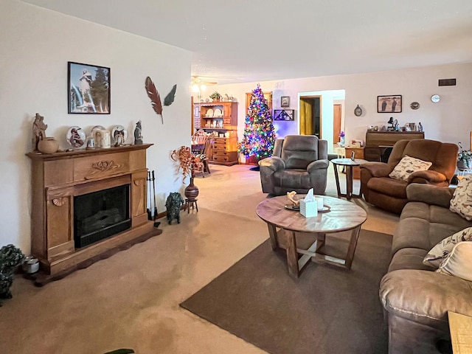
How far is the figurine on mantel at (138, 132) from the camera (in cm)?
383.0
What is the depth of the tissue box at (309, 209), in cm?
285.7
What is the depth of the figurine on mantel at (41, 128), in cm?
284.1
